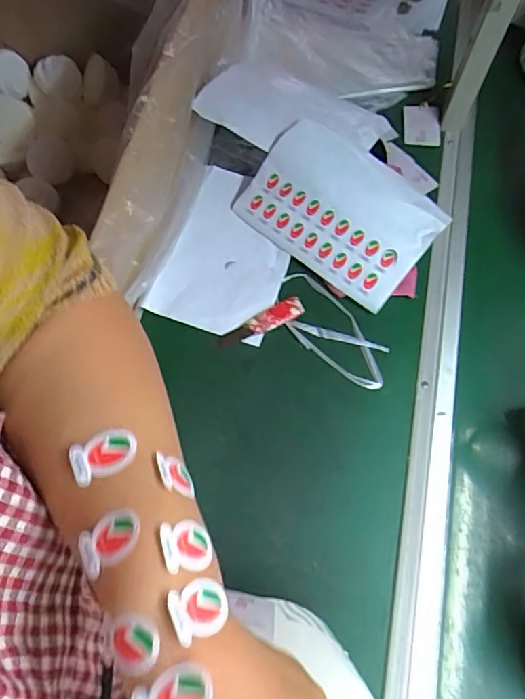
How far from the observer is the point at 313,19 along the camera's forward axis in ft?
2.744

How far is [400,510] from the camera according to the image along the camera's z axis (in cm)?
50.7

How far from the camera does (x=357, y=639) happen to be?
1.482ft

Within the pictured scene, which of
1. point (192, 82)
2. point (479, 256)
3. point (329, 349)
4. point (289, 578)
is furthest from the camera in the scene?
point (479, 256)

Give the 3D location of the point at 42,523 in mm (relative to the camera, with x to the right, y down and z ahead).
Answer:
(-108, 86, 249)

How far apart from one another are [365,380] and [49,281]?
0.387m

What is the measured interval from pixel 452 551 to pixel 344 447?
14.3cm

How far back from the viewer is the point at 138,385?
268mm

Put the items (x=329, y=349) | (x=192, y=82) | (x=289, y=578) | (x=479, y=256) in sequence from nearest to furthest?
(x=289, y=578)
(x=329, y=349)
(x=192, y=82)
(x=479, y=256)

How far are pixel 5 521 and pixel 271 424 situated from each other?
0.349 meters

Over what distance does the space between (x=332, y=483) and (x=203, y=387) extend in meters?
0.174

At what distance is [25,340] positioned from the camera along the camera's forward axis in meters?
0.258

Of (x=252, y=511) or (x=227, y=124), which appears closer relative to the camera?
(x=252, y=511)

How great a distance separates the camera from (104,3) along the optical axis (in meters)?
0.801

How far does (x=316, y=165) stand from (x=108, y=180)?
0.516 m

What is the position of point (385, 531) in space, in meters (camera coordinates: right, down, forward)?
(0.121, 0.178, 0.495)

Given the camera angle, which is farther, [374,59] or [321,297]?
[374,59]

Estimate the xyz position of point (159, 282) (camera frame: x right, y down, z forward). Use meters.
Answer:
(-0.121, -0.079, 0.595)

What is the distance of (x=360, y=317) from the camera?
1.985 ft

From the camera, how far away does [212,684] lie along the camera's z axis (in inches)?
7.31

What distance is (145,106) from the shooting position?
0.585 metres

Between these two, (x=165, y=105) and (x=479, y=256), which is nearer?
(x=165, y=105)

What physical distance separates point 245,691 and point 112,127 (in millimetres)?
966
